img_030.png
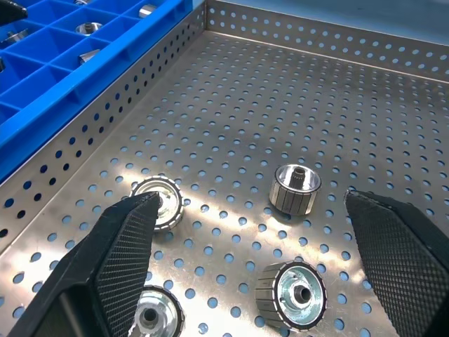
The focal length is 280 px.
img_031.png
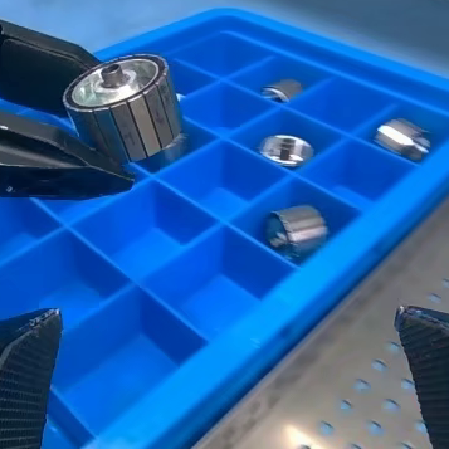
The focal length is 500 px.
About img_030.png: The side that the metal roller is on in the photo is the right.
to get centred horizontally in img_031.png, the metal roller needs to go right.
